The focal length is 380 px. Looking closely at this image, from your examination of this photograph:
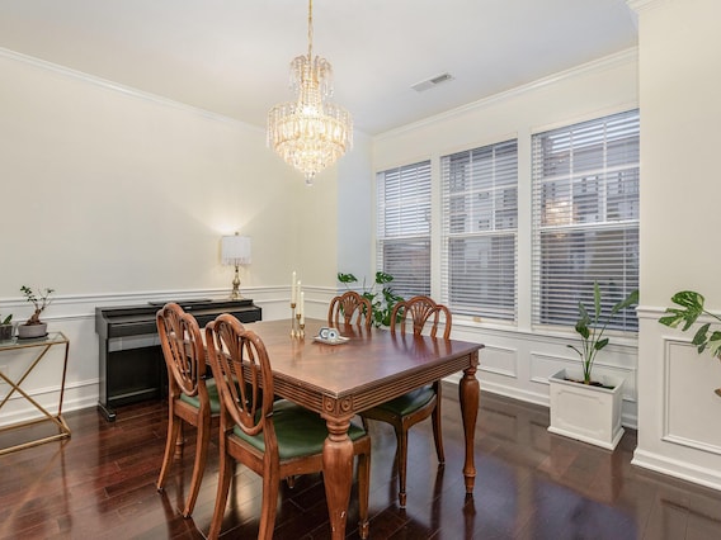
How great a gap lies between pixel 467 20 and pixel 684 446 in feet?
10.1

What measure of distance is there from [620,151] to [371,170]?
9.00 ft

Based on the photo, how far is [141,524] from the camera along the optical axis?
1.86 meters

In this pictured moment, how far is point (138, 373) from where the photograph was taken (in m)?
3.48

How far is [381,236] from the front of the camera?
5.05 metres

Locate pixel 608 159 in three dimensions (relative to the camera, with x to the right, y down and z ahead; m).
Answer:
(2.05, -0.92, 3.27)

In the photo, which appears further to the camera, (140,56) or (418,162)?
(418,162)

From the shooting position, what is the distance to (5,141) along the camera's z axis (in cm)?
296

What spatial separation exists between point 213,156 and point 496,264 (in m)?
3.28

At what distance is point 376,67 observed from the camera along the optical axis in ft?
10.8

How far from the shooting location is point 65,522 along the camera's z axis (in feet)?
6.08

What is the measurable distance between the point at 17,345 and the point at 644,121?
458 centimetres

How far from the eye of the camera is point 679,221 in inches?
97.1

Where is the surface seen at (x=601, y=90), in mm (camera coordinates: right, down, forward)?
(2008, -1504, 3297)

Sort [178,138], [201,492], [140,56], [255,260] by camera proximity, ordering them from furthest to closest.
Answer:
[255,260], [178,138], [140,56], [201,492]

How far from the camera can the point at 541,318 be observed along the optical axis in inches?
144

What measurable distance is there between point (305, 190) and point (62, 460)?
3763 millimetres

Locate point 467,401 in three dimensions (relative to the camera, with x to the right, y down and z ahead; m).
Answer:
(0.61, 0.75, 2.23)

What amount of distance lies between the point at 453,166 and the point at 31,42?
389 cm

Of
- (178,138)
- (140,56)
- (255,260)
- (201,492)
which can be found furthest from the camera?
(255,260)

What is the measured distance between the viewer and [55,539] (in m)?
1.74

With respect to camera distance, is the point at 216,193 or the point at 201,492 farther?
the point at 216,193
